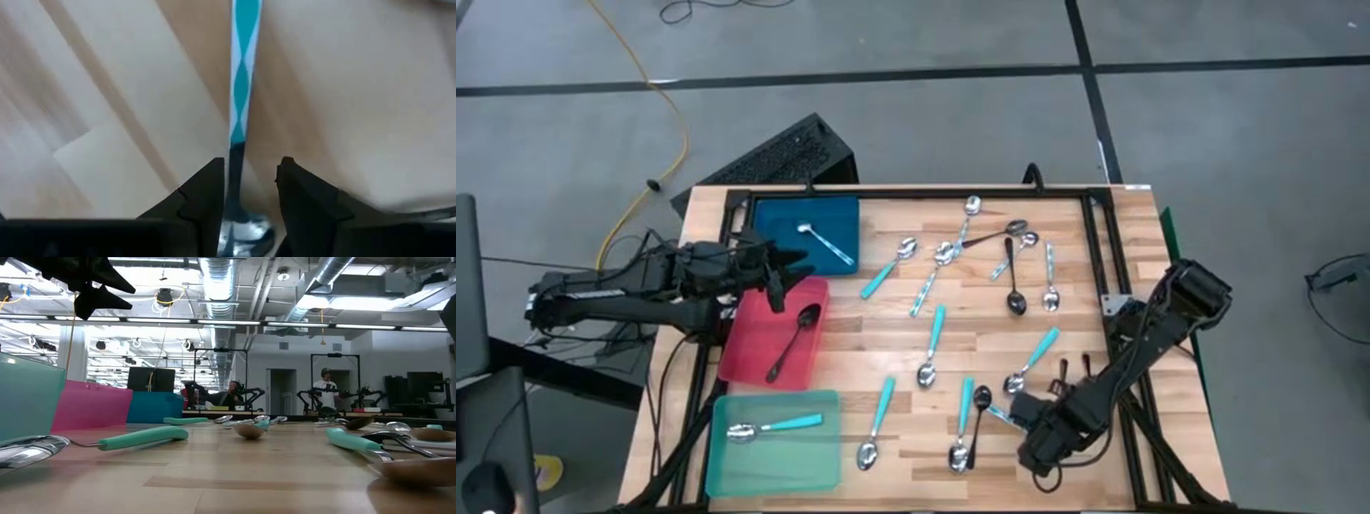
what is distance of the spot at (245, 11) to the camera Answer: 9.8 cm.
I need to know which is nearer the camera, the spot at (49, 198) or the spot at (377, 8). Answer: The spot at (377, 8).
Say the depth of the turquoise-and-white patterned handle at (244, 69). Answer: 10.4 cm.
What is the depth value of the spot at (250, 165)? Answer: 12.0 cm.
Is it the spot at (73, 214) or the spot at (112, 16) that's farther from the camera? Answer: The spot at (73, 214).
Range to the spot at (346, 46)? Answer: 10.1 cm.
Tell me the distance between the turquoise-and-white patterned handle at (244, 69) and the spot at (346, 46). Answer: 4.1 cm.
